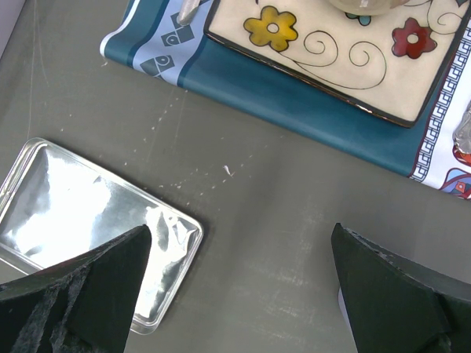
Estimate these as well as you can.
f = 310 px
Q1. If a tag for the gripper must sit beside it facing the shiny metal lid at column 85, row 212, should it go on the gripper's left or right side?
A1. Left.

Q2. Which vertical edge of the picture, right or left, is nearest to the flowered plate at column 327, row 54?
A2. Right.

